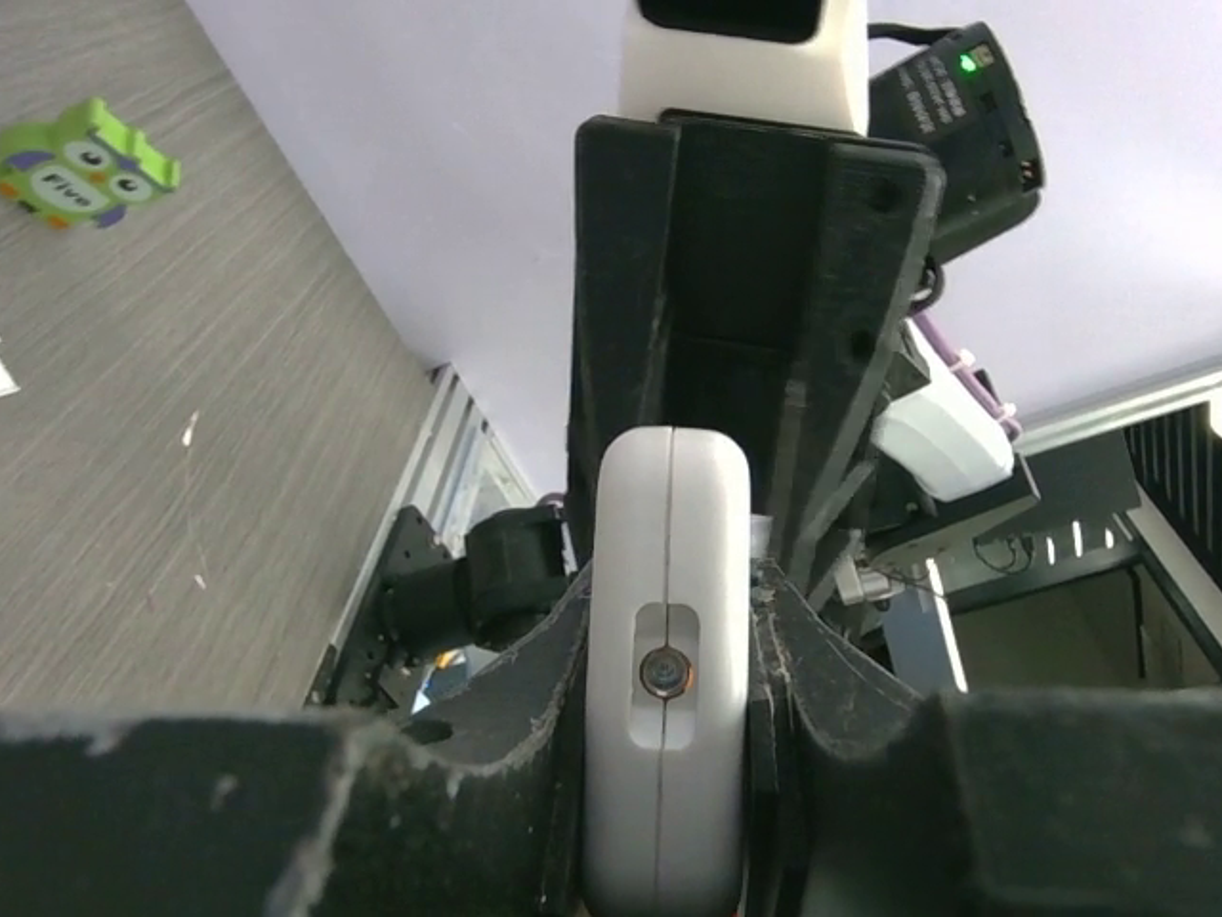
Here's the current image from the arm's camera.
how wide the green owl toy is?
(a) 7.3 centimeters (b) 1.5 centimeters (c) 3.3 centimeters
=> a
